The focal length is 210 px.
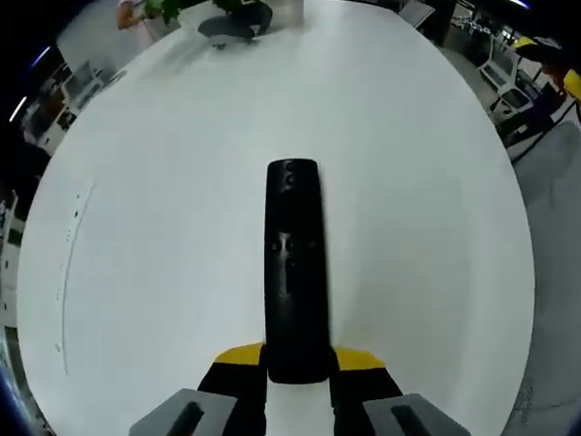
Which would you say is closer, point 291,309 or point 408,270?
point 291,309

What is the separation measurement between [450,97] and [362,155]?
0.233 m

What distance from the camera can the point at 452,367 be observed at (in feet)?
0.308

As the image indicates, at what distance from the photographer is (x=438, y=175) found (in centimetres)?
15.7

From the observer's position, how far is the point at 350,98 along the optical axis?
20.2 cm

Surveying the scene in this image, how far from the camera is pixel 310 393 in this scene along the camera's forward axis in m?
0.103

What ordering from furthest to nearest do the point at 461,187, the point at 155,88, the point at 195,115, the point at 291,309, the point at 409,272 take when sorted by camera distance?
the point at 155,88 > the point at 195,115 > the point at 461,187 > the point at 409,272 > the point at 291,309

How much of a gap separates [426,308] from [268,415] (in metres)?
0.138

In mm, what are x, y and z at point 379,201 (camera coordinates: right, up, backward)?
(68, 14, -151)

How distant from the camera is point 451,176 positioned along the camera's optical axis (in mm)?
156

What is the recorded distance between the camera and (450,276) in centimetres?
12.3

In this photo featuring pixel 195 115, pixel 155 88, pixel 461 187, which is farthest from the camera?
pixel 155 88

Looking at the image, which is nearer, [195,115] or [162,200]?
[162,200]

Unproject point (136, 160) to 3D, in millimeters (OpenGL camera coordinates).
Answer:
(-187, 75, -197)

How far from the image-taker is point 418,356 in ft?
0.342

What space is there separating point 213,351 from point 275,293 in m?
0.070

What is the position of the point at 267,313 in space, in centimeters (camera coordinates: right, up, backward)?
(-1.3, -5.4, -11.0)

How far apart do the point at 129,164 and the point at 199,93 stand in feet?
0.430

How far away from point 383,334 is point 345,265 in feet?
0.183

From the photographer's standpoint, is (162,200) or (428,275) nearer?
(428,275)

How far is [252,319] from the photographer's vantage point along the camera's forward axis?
12.6cm

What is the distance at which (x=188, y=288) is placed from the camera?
137 millimetres

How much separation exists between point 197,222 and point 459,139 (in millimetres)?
292
